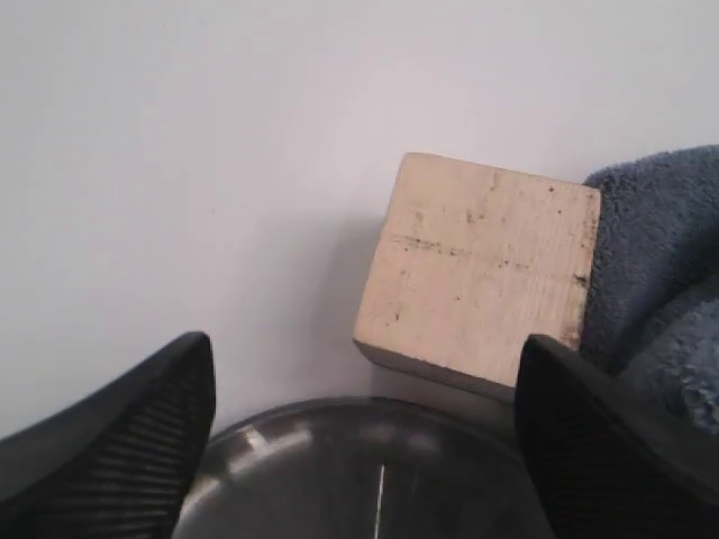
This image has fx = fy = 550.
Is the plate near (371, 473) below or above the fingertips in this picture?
below
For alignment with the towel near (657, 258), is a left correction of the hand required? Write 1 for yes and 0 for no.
0
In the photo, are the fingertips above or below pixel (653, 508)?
above
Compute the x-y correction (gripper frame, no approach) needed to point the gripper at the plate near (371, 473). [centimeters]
right 0.5 / down 10.8
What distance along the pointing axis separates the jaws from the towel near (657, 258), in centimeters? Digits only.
9.6
